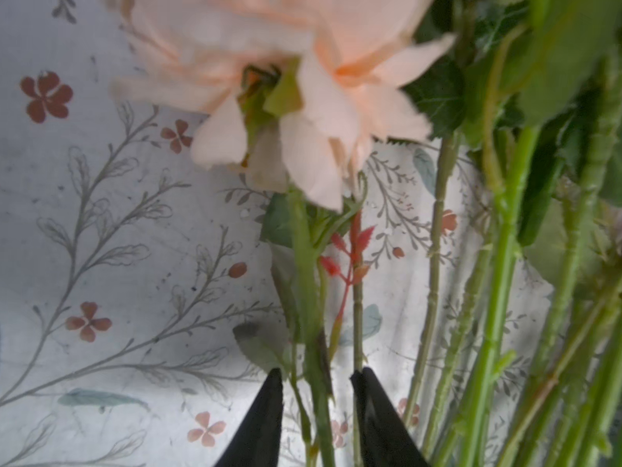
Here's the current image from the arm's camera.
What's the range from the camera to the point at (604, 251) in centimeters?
approx. 11.7 centimeters
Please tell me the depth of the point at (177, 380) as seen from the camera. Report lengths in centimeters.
approx. 11.0 centimeters
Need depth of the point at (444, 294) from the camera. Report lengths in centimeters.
approx. 13.2 centimeters
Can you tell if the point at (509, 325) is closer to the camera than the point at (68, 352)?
nope
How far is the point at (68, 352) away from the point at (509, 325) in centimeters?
approx. 20.5 centimeters
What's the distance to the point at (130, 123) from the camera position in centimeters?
approx. 10.4 centimeters
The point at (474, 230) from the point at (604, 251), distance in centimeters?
approx. 5.5 centimeters
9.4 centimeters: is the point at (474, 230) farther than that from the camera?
yep
